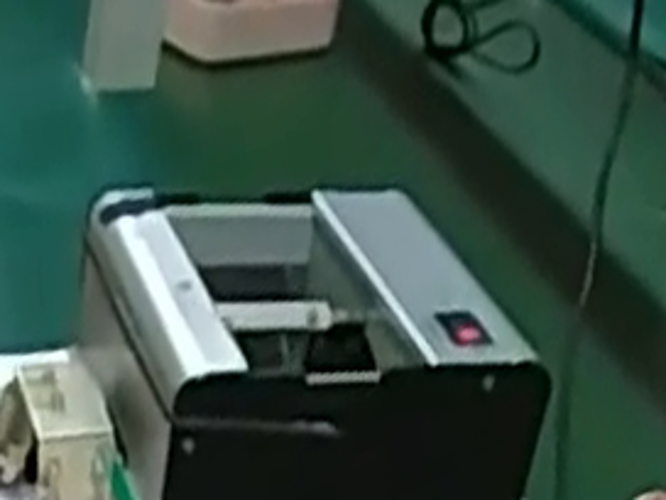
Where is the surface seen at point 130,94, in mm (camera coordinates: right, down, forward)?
(-124, -96, 1103)

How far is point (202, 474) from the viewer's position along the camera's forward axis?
0.547 m

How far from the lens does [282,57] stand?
4.044 ft

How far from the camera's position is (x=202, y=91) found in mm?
1179

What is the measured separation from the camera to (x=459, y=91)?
130.4cm

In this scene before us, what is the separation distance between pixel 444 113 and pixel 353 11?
112 millimetres

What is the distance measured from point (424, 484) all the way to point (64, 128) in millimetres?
566

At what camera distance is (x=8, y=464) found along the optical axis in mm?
575

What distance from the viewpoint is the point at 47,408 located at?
580 mm

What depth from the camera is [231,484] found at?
548 mm

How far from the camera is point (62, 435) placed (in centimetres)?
57.3

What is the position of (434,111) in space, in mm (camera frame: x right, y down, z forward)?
(72, -99, 1308)

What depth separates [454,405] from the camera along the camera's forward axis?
1.848 feet

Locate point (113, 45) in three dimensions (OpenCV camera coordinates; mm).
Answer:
(-133, -124, 1089)

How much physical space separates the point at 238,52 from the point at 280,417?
0.694 m

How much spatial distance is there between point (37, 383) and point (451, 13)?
75.8 cm

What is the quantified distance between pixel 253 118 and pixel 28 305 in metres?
0.336
